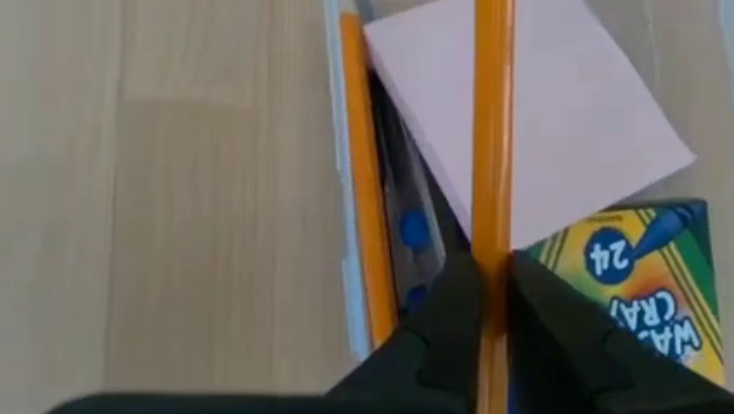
The camera is separated from the surface at [414, 239] by 16.3 centimeters.
The estimated depth of the surface at [665, 45] from the camera is 19.8 centimeters.
The surface at [269, 387] is at a depth of 17.2 centimeters.
